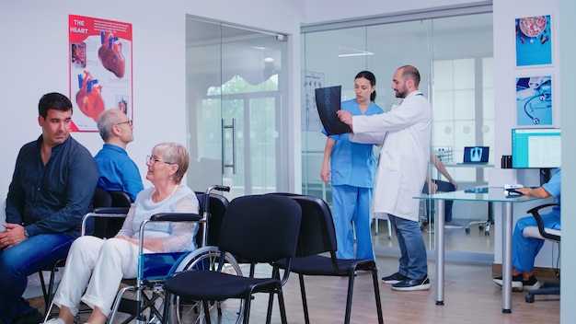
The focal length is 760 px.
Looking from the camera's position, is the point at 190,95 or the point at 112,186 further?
the point at 190,95

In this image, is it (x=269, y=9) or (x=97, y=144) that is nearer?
(x=97, y=144)

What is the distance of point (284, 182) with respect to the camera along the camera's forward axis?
6953mm

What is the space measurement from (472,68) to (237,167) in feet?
7.06

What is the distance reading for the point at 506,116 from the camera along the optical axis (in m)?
5.60

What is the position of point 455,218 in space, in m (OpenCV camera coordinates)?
(1.44, 0.49, 6.52)

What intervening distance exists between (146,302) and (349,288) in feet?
3.15

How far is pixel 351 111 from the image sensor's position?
5.66 meters

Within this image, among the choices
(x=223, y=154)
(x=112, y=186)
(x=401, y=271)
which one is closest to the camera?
(x=112, y=186)

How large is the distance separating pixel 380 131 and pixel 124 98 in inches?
71.1

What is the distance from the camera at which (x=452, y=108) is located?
6477mm

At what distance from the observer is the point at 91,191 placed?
13.4ft

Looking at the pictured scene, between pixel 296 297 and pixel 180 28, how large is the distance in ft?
7.43

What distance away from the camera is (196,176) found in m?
6.05

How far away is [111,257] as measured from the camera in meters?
3.45

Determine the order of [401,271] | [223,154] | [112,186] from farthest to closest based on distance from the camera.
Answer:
[223,154]
[401,271]
[112,186]

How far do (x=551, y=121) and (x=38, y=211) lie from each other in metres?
3.57

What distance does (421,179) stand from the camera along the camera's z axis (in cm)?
519

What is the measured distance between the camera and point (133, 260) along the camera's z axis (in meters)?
3.54

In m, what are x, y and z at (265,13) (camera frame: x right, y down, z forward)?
(-0.20, -1.30, 6.60)

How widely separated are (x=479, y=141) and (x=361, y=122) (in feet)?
5.14

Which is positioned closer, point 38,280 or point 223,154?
point 38,280

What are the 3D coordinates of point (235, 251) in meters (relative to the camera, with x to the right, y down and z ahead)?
(-0.25, 0.42, 3.51)
